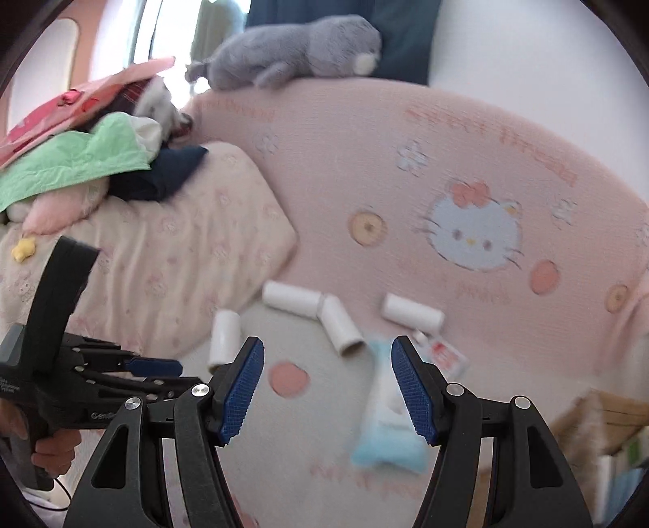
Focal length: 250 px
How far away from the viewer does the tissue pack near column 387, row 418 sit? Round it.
About 25 cm
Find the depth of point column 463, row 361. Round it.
About 34 cm
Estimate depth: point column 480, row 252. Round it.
About 39 cm
